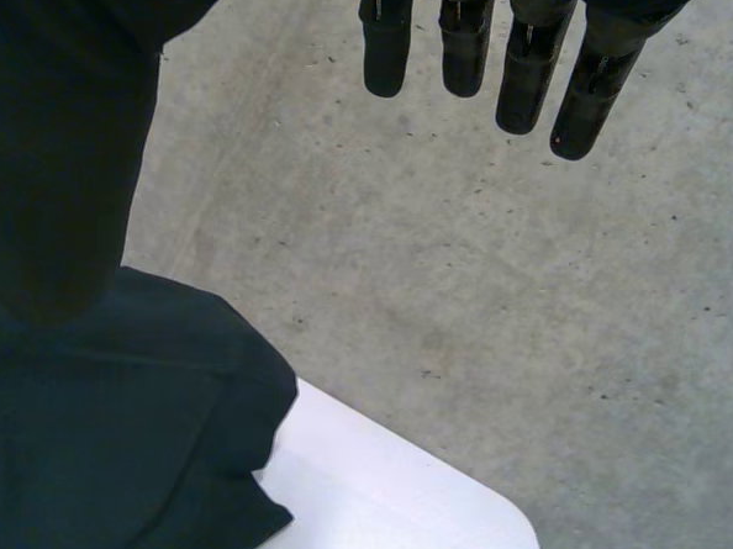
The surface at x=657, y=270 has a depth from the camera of 652 mm.
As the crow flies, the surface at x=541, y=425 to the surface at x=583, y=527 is 179 mm.
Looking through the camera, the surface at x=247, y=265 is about 728 mm away.
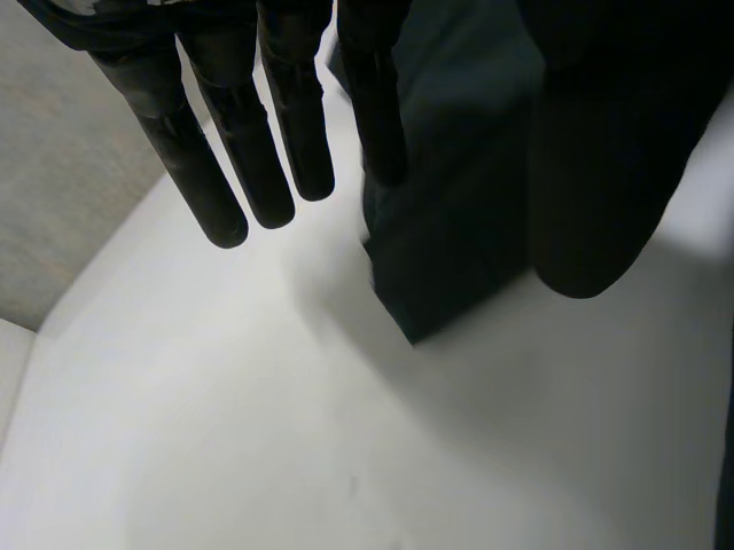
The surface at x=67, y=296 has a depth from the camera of 593 mm.
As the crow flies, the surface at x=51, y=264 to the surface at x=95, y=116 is 205 mm.
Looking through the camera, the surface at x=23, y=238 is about 566 mm away.
